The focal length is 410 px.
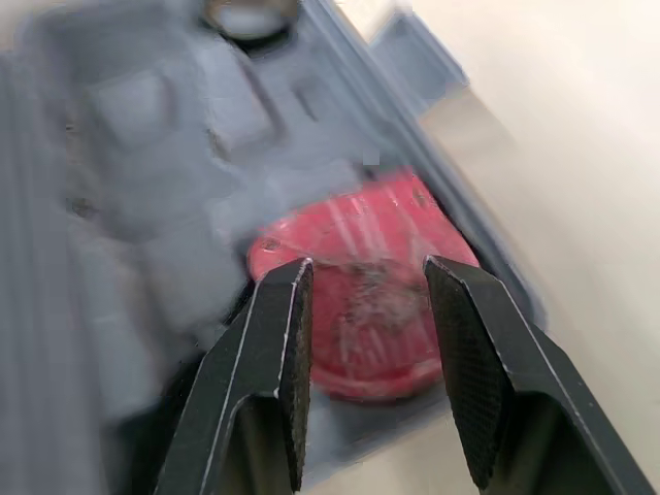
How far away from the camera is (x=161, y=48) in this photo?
159 millimetres

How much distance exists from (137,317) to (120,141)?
69mm

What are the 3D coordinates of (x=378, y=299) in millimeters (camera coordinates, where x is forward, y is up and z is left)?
(108, -14, -13)

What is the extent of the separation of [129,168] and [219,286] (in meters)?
0.056

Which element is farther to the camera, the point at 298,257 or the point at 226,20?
the point at 226,20

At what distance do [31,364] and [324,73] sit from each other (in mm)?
129

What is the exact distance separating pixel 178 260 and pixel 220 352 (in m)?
0.065

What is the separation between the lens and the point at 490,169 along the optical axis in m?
0.136

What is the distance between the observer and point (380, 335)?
0.104m

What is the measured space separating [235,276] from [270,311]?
0.171ft

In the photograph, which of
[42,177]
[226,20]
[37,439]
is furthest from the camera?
[226,20]

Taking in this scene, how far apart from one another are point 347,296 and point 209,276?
0.136ft

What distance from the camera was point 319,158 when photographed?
137 millimetres

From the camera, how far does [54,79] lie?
0.147 meters

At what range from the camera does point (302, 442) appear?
6.7 cm

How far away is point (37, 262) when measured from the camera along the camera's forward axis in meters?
0.111

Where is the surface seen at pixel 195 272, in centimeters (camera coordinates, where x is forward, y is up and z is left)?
(11.9, -0.8, 4.0)

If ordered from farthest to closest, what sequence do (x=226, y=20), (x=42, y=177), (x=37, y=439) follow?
(x=226, y=20) → (x=42, y=177) → (x=37, y=439)

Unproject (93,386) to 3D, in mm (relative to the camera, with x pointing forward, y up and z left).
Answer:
(99, -34, 59)

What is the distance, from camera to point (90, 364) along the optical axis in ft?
0.332

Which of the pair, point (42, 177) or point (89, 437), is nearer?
point (89, 437)

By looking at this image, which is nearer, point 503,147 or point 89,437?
point 89,437

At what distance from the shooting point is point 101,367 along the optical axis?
0.101 meters
